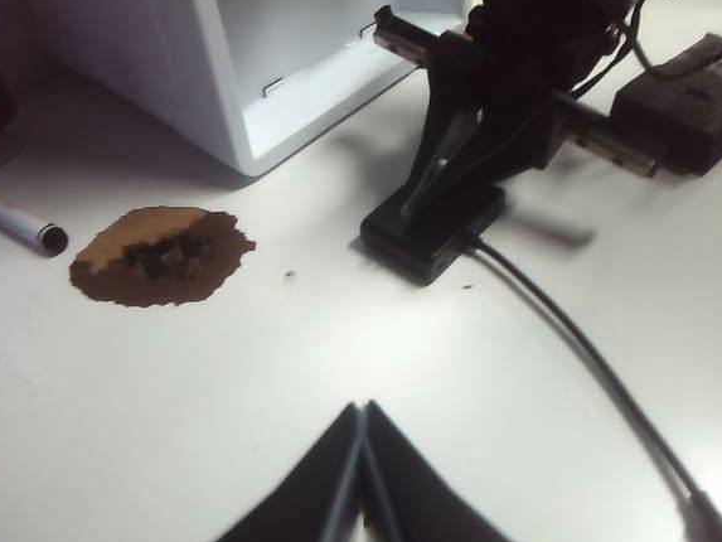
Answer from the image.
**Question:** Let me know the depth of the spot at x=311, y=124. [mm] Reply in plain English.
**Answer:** Around 371 mm.

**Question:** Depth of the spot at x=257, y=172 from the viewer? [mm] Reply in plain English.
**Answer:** I'd say 354 mm.

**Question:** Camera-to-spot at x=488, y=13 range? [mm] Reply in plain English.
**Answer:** Somewhere near 285 mm.

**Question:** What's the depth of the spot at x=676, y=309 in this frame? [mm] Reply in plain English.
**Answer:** 276 mm, roughly.

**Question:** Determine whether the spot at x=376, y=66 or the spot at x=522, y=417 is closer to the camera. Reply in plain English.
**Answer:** I'd say the spot at x=522, y=417.

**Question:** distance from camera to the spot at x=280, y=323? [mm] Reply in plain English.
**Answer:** I'd say 288 mm.

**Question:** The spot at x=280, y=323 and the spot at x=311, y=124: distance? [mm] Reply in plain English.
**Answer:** Approximately 148 mm.

